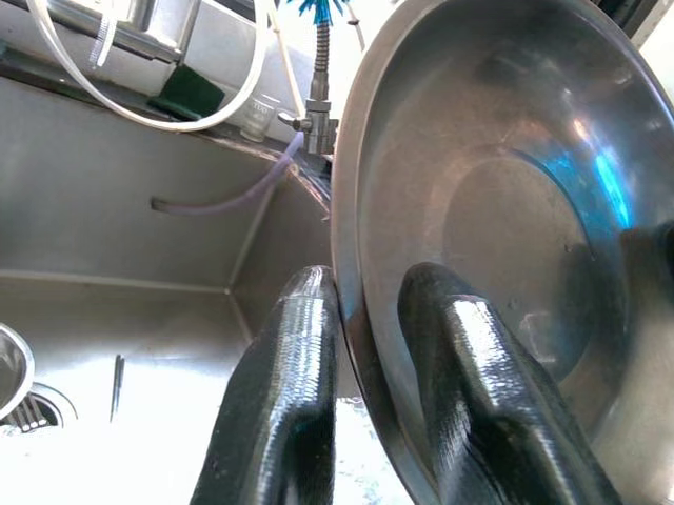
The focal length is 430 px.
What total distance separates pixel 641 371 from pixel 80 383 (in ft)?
1.52

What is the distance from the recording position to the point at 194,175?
1.702 feet

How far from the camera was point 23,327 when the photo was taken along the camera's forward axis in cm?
43.6

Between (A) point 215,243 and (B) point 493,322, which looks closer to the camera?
(B) point 493,322

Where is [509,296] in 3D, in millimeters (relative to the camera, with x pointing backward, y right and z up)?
(-158, 64, -17)

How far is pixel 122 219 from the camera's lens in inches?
19.95

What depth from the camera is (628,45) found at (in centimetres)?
17.6

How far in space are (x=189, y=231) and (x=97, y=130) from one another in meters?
0.16

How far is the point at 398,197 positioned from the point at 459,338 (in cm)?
7.4

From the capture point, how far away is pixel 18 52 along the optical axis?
0.40m

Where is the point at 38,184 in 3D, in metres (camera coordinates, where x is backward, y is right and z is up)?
(-0.445, -0.324, 0.071)

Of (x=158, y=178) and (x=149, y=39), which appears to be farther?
(x=158, y=178)

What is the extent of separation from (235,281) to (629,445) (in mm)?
532

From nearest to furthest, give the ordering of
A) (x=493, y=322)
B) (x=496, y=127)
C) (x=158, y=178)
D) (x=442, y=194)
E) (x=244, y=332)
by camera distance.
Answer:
1. (x=493, y=322)
2. (x=442, y=194)
3. (x=496, y=127)
4. (x=158, y=178)
5. (x=244, y=332)

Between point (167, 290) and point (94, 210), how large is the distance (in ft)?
0.48

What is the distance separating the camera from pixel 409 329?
93 mm

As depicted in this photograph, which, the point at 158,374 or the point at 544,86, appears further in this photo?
the point at 158,374

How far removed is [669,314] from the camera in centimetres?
18.0

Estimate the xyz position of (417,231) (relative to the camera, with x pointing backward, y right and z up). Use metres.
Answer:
(-0.137, 0.025, 0.006)

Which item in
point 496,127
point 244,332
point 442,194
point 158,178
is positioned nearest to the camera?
point 442,194

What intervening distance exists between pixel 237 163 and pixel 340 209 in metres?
0.47

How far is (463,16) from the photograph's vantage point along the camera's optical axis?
13.8 centimetres

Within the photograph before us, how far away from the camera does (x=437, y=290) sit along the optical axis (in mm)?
81
